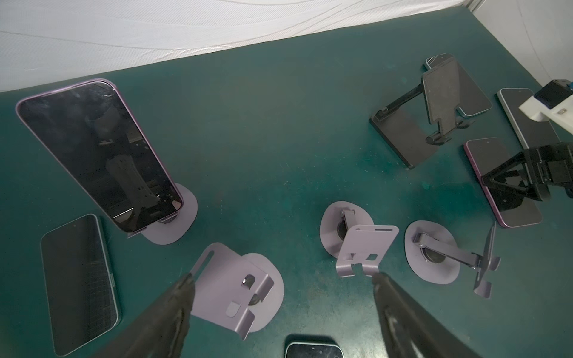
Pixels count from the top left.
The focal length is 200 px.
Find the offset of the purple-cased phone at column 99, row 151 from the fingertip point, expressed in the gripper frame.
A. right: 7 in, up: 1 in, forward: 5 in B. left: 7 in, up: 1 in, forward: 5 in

B.

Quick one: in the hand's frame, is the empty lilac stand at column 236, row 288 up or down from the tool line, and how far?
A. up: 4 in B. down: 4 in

B.

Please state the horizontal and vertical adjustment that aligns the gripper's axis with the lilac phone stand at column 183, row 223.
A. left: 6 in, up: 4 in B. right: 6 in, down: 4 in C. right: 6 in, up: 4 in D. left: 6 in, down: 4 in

D.

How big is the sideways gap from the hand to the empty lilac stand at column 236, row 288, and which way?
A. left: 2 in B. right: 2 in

A.

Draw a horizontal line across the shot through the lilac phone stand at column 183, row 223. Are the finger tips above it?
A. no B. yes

A.

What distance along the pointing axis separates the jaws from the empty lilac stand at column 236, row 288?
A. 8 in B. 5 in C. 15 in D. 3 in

D.

